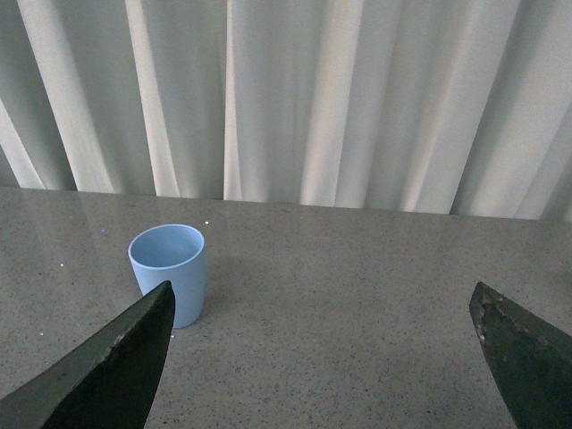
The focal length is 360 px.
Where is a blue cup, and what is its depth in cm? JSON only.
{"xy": [167, 252], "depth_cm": 42.6}
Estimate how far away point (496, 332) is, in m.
0.088
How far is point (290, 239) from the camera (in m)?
0.584
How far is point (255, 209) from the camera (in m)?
0.664
